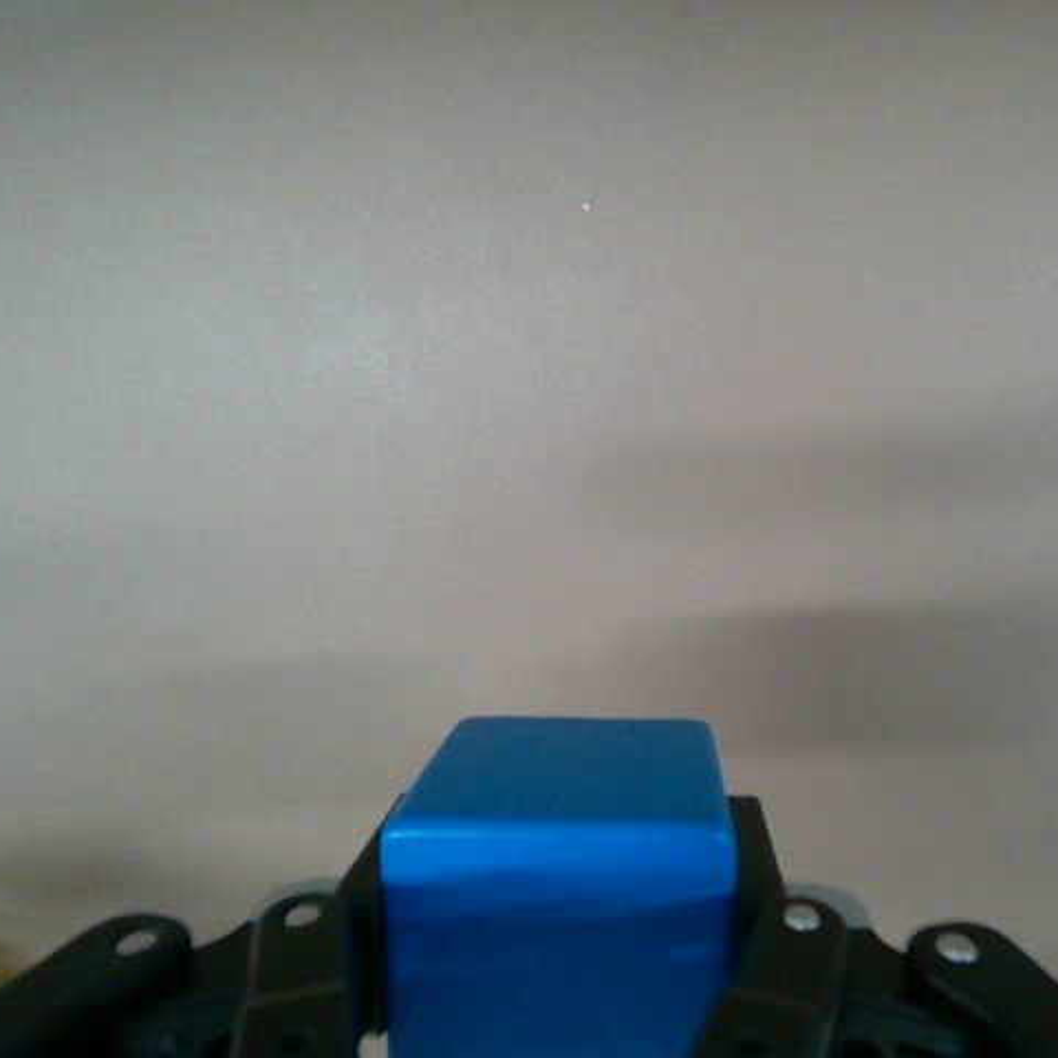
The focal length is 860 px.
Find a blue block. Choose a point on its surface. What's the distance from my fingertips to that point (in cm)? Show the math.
Where the fingertips would meet: at (584, 843), depth: about 16.4 cm
Blue block: at (558, 854), depth: about 12.4 cm
Forward = object depth - fingertip depth = 12.4 - 16.4 = -4.0 cm
Right of the fingertips: about -0.1 cm
Down from the fingertips: about -1.3 cm
Straight-line distance = sqrt(forward^2 + right^2 + down^2) = sqrt((-4.0)^2 + (-0.1)^2 + (-1.3)^2) = 4.2 cm
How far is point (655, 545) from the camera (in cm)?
29.6
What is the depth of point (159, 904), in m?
0.330
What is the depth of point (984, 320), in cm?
27.8
